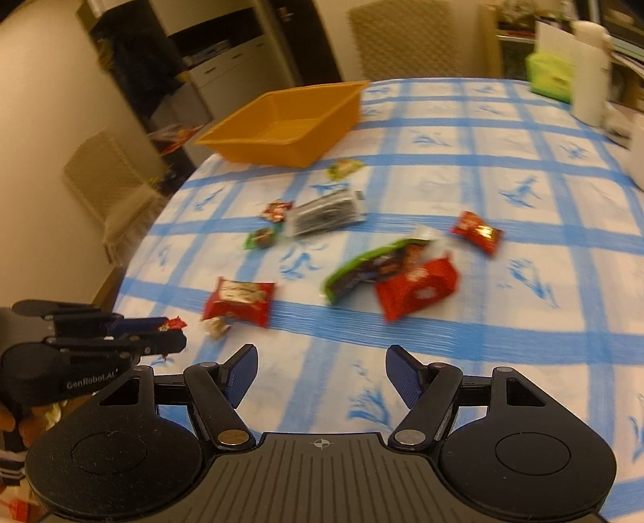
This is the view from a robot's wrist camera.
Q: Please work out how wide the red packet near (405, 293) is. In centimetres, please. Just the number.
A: 3.0
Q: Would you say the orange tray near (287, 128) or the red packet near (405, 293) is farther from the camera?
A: orange tray
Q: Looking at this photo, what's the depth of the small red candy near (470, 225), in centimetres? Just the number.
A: 23.5
